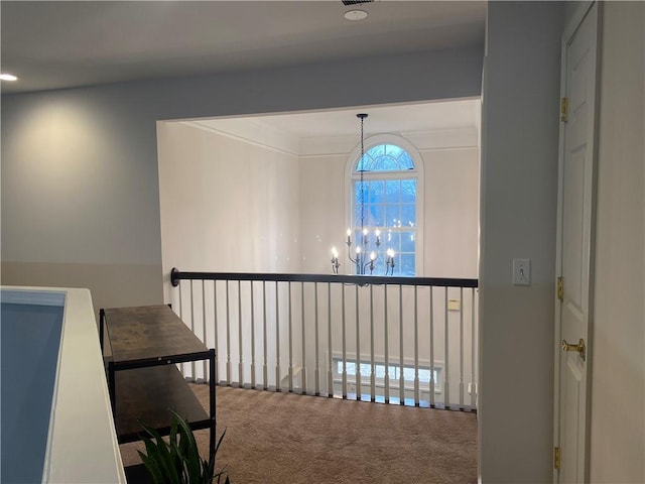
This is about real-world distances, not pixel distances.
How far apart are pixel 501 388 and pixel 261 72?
2679 millimetres

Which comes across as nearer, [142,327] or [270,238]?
[142,327]

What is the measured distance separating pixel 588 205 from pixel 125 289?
355 cm

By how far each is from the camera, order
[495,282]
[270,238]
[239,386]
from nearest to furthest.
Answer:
[495,282] → [239,386] → [270,238]

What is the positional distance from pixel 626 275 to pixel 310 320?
20.9 feet

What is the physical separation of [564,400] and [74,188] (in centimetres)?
394

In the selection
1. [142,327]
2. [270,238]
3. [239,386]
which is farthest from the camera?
[270,238]

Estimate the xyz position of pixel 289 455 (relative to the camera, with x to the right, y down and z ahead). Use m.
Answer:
(-0.19, 1.22, 2.76)

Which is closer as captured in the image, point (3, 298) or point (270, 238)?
point (3, 298)

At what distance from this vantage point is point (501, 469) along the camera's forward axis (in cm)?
213

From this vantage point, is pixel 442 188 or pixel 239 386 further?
pixel 442 188

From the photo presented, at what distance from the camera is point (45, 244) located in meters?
4.22

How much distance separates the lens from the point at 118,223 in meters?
4.02

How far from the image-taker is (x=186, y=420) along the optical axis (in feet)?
6.67

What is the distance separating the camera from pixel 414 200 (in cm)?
709

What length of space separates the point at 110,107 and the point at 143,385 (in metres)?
2.53

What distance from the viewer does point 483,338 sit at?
6.89 feet

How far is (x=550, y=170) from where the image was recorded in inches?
77.9

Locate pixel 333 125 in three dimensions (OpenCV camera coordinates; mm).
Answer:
(143, -1568, 6504)

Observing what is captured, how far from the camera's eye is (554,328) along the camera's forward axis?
78.9 inches

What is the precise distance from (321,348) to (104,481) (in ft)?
21.9

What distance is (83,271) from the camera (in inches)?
163

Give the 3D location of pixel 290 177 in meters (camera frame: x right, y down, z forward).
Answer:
(-0.48, -0.96, 7.23)
